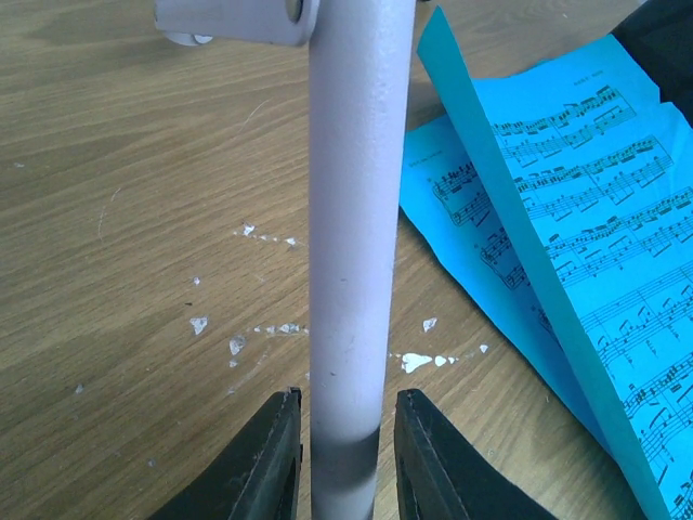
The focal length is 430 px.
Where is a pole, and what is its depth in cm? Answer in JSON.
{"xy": [360, 54], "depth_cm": 5.8}
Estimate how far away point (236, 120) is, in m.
0.201
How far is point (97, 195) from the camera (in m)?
0.162
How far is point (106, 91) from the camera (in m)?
0.186
